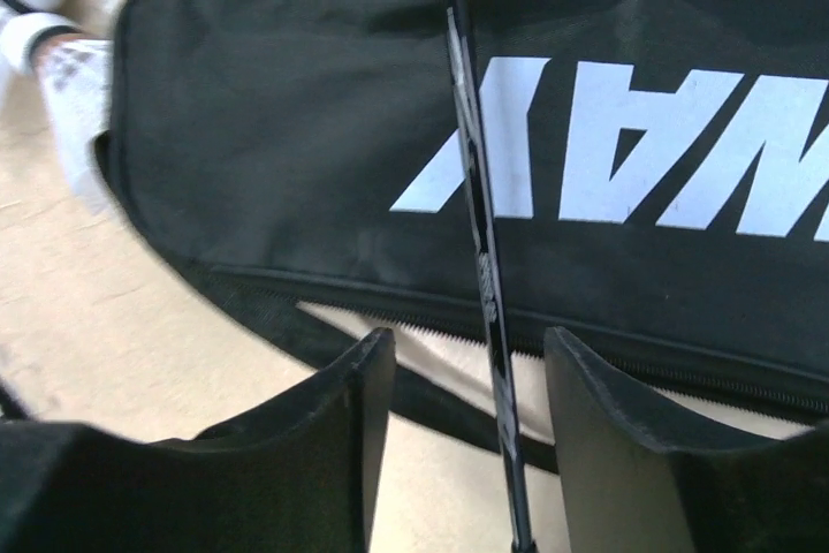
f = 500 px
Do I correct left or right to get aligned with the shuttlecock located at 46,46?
Left
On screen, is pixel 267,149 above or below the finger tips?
Above
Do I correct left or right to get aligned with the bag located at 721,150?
Right
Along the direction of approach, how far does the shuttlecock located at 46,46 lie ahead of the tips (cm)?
~9.3 cm
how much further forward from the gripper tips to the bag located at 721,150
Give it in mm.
~47 mm
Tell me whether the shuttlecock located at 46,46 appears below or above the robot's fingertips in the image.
Above
